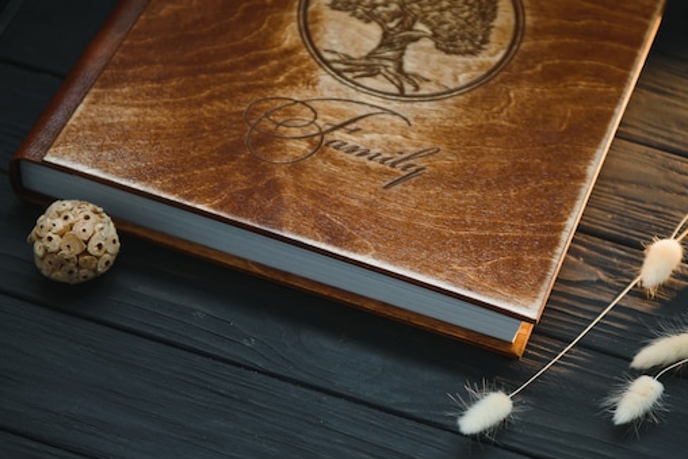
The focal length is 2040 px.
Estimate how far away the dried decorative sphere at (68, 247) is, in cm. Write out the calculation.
Edges: (28, 241), (120, 241)
Actual size ≈ 4.1 cm
Size in pixels = 120 − 28 = 92 px
Distance = focal length × actual size / size in pixels = 2040 × 4.1 / 92 = 90.9 cm
